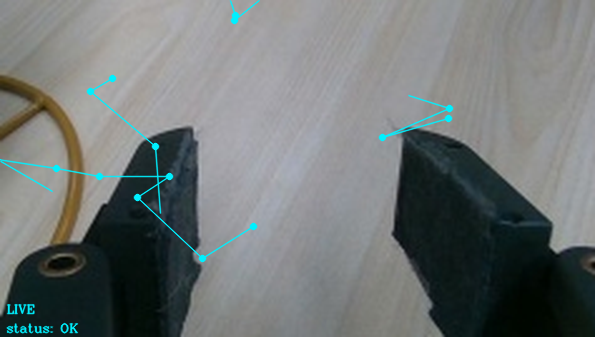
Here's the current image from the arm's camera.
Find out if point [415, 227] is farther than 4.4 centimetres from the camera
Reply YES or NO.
YES.
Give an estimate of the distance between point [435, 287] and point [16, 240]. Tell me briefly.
Around 15.8 centimetres, point to point.
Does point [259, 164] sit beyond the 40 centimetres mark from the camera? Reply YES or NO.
NO.
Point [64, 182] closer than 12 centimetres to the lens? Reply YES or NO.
NO.
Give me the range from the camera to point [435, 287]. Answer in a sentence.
It's about 9.5 centimetres away.
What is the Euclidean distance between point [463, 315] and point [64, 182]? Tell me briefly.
About 16.8 centimetres.
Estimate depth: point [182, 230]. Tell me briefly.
9.1 centimetres or so.
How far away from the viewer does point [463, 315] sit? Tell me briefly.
Approximately 8.5 centimetres.
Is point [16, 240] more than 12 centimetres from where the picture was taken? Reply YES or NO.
YES.
